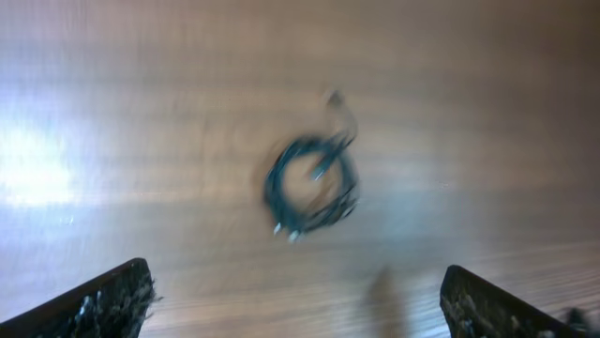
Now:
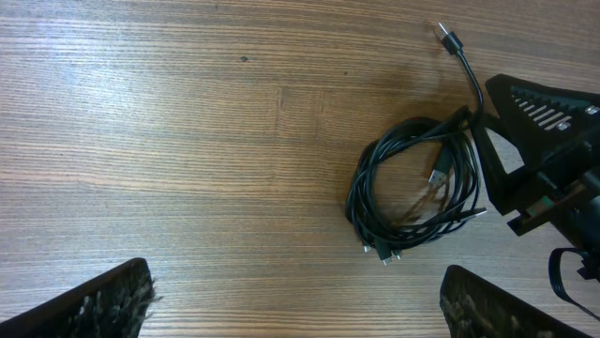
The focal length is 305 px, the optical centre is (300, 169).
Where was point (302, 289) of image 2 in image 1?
[235, 271]
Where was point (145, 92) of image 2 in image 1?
[106, 130]
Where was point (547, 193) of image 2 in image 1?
moved
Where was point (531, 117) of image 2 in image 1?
moved
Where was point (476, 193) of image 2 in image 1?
[351, 182]
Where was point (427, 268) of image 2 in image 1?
[330, 243]
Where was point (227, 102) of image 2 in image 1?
[166, 133]
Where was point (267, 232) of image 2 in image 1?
[203, 225]
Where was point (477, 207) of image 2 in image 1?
[354, 192]
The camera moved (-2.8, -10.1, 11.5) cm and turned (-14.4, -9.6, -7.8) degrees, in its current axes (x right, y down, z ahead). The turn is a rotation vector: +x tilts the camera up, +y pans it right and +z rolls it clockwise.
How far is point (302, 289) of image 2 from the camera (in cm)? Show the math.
Same point in image 1: (235, 271)
Lens distortion: small
Corrected for the turn = (235, 271) rotated by (14.4, 9.6, 7.8) degrees = (282, 184)
Disparity in y = 184 - 289 = -105 px
Pixels from centre = 184 - 169 = 15 px
Depth = (focal length · move down - pixels from centre · move ahead) / disparity = (305 · (-10.1) - 15 · 11.5) / (-105) = (-3080.5 - 172.5) / (-105) = -3253 / (-105) = 31.0 cm
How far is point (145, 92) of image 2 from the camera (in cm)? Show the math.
Same point in image 1: (106, 130)
Lens distortion: small
Corrected for the turn = (106, 130) rotated by (14.4, 9.6, 7.8) degrees = (172, 32)
Disparity in y = 32 - 92 = -60 px
Pixels from centre = 32 - 169 = -137 px
Depth = (focal length · move down - pixels from centre · move ahead) / disparity = (305 · (-10.1) - (-137) · 11.5) / (-60) = (-3080.5 - (-1575.5)) / (-60) = -1505 / (-60) = 25.1 cm
